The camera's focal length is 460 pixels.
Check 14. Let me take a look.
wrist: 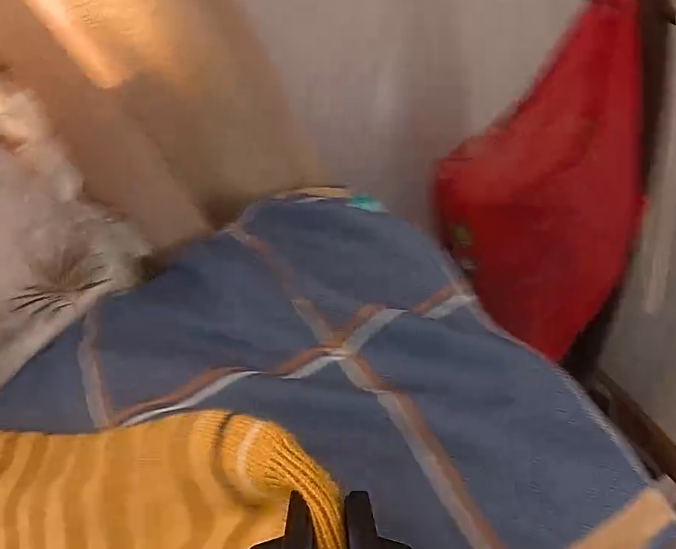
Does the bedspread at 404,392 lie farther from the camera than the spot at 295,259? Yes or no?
No
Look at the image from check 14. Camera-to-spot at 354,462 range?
Looks like 258 millimetres.
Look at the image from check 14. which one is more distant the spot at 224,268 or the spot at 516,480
The spot at 224,268 lies farther out.
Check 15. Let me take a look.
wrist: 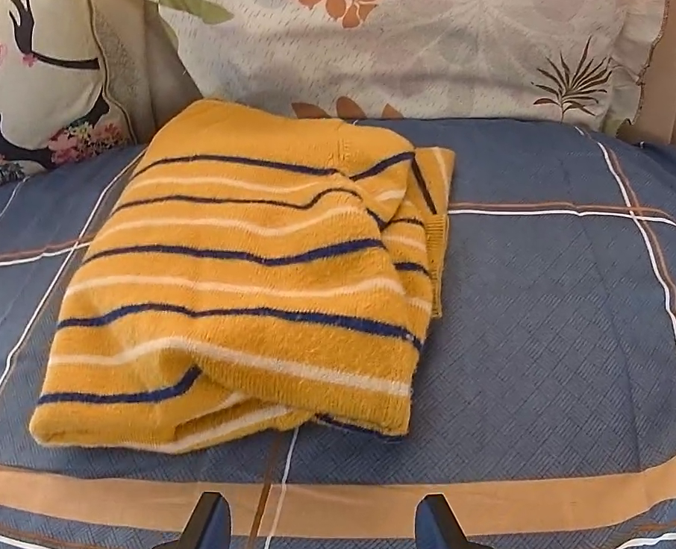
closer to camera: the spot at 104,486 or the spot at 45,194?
Pretty sure it's the spot at 104,486.
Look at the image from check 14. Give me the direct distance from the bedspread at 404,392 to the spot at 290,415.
Roughly 76 millimetres in a straight line.
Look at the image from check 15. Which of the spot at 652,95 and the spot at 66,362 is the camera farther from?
Probably the spot at 652,95.
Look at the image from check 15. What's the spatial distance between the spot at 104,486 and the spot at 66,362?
Somewhere around 68 millimetres.
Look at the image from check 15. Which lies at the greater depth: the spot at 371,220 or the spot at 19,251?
Looks like the spot at 19,251.
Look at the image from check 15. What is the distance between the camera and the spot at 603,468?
I'd say 179 millimetres.
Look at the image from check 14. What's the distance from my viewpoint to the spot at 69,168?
Its depth is about 302 millimetres.
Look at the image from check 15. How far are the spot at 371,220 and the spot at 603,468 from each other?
Close to 161 millimetres.
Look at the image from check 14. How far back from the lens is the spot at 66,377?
Its depth is about 362 millimetres.
